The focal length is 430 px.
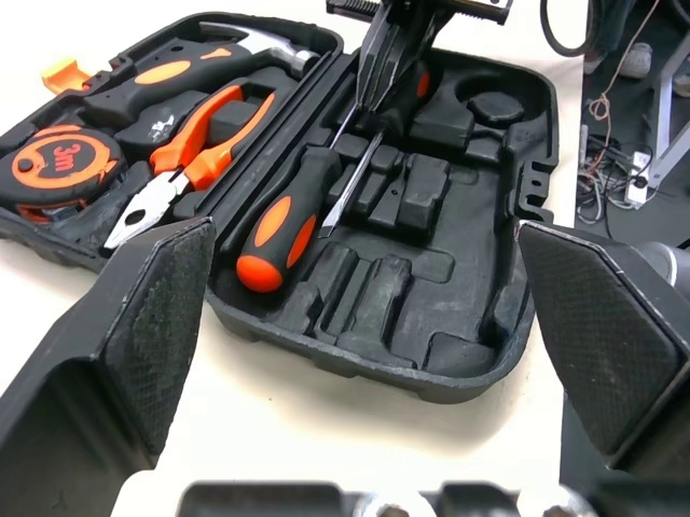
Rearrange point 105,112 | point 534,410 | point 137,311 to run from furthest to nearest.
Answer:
point 105,112
point 534,410
point 137,311

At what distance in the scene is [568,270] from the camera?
0.080 metres

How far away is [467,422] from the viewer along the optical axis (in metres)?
0.177

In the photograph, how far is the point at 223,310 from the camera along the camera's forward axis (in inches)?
6.97

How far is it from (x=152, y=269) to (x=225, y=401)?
0.441ft

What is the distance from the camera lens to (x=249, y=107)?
0.267 m

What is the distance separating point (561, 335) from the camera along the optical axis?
8.3 cm

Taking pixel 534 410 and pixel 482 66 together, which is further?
pixel 482 66

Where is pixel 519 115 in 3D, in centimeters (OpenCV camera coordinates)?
(11.5, -9.4, 27.8)

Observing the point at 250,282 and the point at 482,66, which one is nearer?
the point at 250,282

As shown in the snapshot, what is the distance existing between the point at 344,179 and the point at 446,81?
0.119 m

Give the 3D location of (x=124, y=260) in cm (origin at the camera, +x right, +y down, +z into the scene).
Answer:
(-3.6, 0.0, 6.8)

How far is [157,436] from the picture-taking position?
7.0cm

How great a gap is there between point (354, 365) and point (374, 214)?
0.091 meters

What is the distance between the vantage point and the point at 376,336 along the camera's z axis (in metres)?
0.176

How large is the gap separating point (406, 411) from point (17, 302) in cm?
21.0

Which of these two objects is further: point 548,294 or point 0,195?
point 0,195

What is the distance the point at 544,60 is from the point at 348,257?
0.302 m

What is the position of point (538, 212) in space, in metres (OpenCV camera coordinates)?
(0.095, -0.022, 0.207)

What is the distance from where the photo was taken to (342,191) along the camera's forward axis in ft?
0.749

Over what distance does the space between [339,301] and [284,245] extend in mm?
37

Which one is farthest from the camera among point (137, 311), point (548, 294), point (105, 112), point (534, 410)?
point (105, 112)

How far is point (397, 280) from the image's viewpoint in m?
0.194
